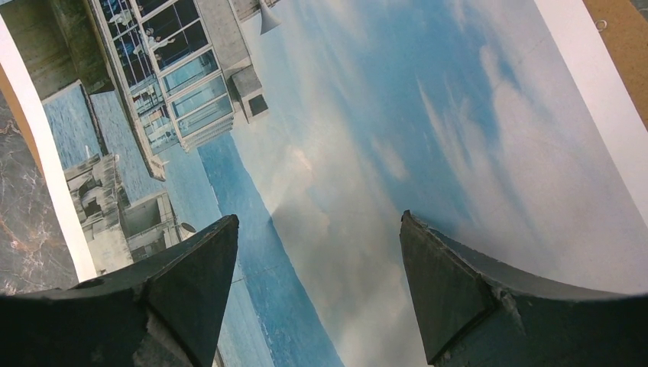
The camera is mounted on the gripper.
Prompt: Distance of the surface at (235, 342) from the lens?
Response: 17.8 cm

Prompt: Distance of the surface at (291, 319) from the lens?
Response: 16.9 cm

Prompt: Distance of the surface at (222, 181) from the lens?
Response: 18.0 cm

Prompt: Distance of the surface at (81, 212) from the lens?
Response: 20.6 cm

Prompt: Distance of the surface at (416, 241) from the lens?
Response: 12.4 cm

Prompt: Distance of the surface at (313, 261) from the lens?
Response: 16.6 cm

